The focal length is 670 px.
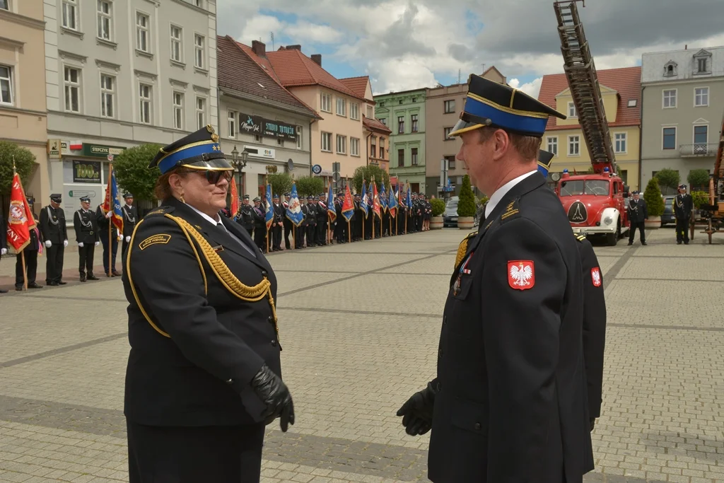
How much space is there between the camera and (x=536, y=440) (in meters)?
1.82

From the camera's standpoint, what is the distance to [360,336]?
805 centimetres

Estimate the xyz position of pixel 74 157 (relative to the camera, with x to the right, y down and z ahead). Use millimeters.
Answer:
(-10543, -3086, 24547)

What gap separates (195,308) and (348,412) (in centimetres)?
316

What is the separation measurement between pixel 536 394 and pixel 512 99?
90cm

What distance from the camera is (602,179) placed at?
74.0ft

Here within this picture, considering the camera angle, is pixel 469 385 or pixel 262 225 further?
pixel 262 225

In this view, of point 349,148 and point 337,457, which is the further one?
point 349,148

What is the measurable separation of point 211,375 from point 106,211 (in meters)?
14.5

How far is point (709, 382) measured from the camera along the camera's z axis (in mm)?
5875

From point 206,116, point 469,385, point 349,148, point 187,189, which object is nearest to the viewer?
point 469,385

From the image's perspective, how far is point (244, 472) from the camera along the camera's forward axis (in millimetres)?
2611

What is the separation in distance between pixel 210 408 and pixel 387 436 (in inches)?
97.5

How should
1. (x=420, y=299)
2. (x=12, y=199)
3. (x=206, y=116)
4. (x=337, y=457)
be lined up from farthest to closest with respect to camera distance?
1. (x=206, y=116)
2. (x=12, y=199)
3. (x=420, y=299)
4. (x=337, y=457)

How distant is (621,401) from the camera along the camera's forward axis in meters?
5.43

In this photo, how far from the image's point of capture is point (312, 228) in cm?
2408

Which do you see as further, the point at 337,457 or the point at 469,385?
the point at 337,457

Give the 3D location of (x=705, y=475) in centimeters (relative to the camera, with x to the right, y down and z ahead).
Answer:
(205, 139, 399)

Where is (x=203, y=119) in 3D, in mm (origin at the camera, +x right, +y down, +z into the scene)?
(-7813, -6021, 32938)

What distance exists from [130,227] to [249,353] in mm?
14989

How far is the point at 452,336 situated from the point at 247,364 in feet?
2.44

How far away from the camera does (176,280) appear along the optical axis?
235cm

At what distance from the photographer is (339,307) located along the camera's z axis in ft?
33.6
